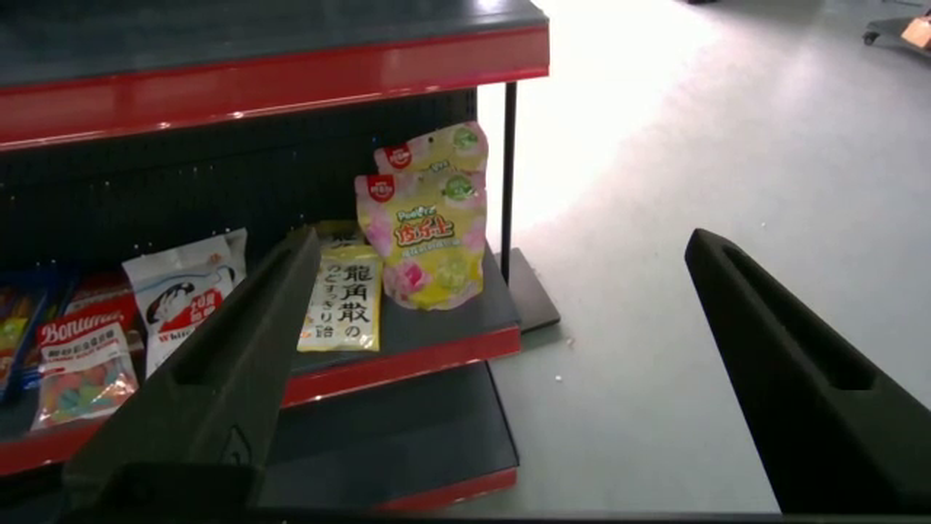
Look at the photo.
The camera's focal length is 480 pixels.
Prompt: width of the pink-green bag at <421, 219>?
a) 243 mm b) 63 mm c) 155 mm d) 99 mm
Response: c)

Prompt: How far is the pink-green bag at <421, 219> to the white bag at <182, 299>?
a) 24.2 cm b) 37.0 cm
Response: b)

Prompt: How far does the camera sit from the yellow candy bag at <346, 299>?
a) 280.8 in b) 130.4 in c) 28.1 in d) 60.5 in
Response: c)

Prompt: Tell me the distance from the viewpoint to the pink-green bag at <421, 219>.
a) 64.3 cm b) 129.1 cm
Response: a)

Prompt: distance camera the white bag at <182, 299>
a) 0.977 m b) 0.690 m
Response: b)

